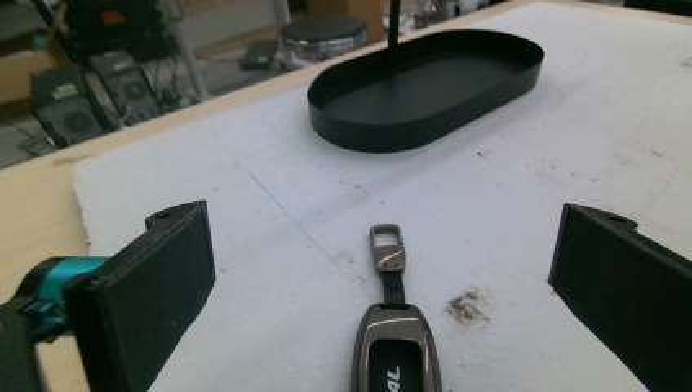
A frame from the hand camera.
At which pixel can you see the tray, and how far away, in centimetres? column 425, row 123, 31.2cm
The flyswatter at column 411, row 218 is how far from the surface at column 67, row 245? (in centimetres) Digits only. Not in view.
Where along the depth axis is the surface at column 669, row 43, counting from the camera? (in centimetres) Digits only. 47.4
